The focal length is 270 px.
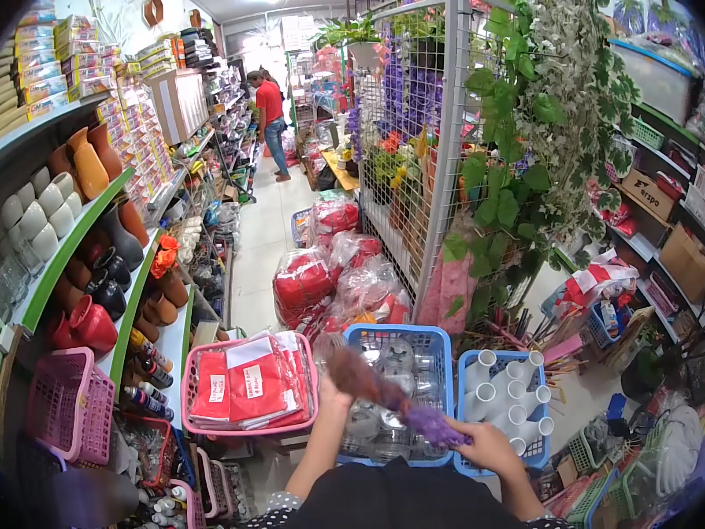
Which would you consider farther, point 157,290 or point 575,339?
point 157,290

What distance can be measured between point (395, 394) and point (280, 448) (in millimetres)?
1157

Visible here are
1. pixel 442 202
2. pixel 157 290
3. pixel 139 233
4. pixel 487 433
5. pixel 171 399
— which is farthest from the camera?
pixel 157 290

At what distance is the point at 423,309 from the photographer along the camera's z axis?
1.022 m

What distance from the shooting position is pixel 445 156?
24.51 inches

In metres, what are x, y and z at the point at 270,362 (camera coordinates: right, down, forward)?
(-0.245, 0.292, 0.745)

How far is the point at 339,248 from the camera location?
1.343 m

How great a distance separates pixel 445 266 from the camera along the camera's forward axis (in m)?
0.801

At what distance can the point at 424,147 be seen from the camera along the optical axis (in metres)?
0.755

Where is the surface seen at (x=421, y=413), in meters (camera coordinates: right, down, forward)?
(0.113, 0.245, 0.386)

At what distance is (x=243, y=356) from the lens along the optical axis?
0.764 meters

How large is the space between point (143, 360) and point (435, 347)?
109.8 centimetres

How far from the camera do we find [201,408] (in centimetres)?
65.9

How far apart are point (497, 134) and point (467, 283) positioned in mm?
469

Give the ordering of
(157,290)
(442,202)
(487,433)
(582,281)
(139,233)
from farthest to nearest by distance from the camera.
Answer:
(582,281)
(157,290)
(139,233)
(442,202)
(487,433)

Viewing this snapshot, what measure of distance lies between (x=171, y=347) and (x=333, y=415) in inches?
40.82

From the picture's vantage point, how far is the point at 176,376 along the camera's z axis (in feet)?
3.023

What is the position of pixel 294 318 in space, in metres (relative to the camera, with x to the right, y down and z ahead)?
(-0.332, 0.310, 1.511)

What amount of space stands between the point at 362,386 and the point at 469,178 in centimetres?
54.3

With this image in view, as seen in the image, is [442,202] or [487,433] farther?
[442,202]

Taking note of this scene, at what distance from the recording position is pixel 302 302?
56.90 inches

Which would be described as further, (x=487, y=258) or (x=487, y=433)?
(x=487, y=258)

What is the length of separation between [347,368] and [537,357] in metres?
0.622
